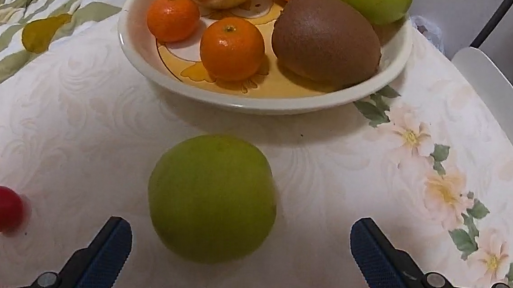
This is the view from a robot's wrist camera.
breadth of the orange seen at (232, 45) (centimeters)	4
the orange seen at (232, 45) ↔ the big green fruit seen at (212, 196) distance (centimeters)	9
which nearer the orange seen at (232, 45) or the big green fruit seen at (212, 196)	big green fruit
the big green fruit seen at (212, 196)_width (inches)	2
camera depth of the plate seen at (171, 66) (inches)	7
